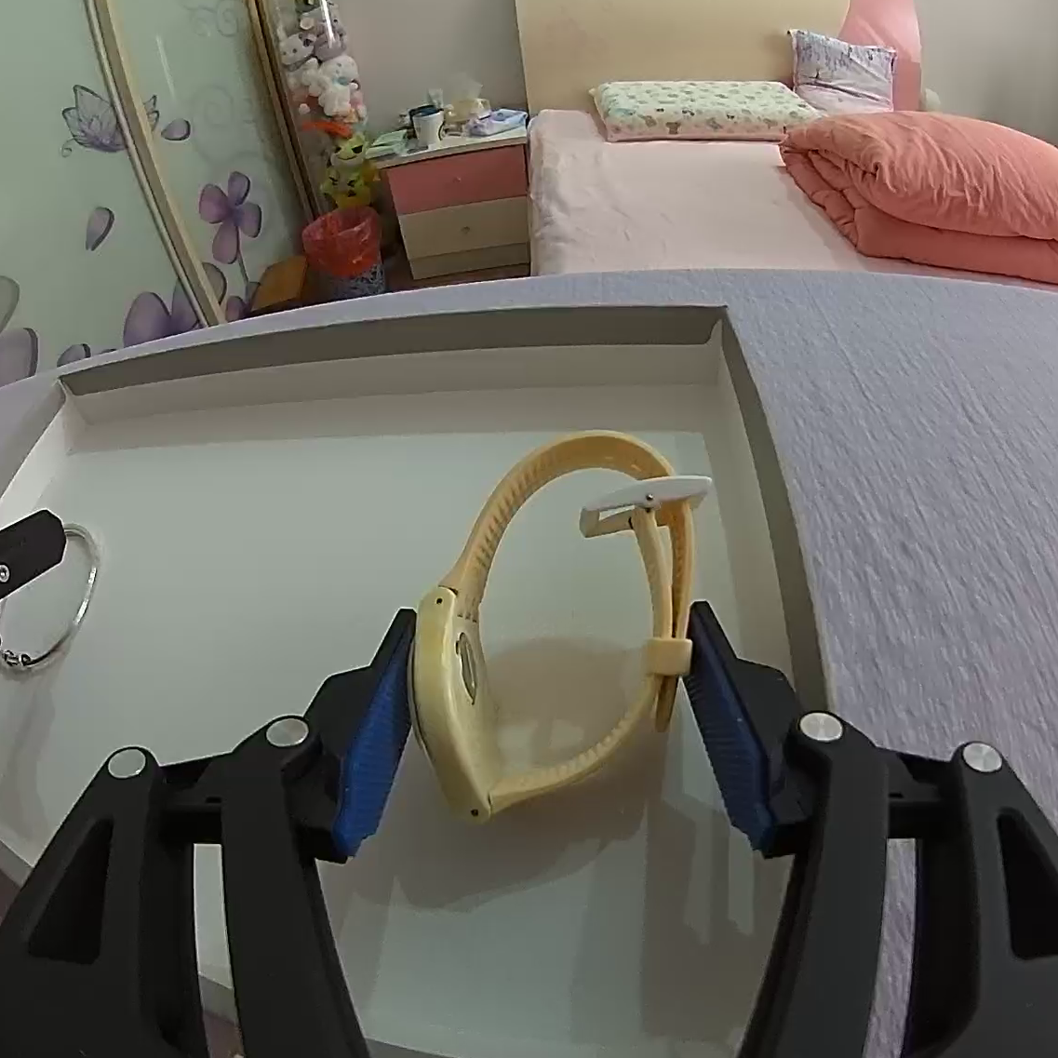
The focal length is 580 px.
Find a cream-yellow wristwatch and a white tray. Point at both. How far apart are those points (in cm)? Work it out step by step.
Cream-yellow wristwatch: at (454, 715), depth ≈ 9.3 cm
White tray: at (263, 513), depth ≈ 18.3 cm
Difference across the image ≈ 8.9 cm
Depth difference = 18.3 - 9.3 = 9.0 cm
Distance = √(difference across the image² + depth difference²) = √(8.9² + 9.0²) = 12.7 cm
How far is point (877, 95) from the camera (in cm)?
143.5
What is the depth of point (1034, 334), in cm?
22.3
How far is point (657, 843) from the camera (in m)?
0.105
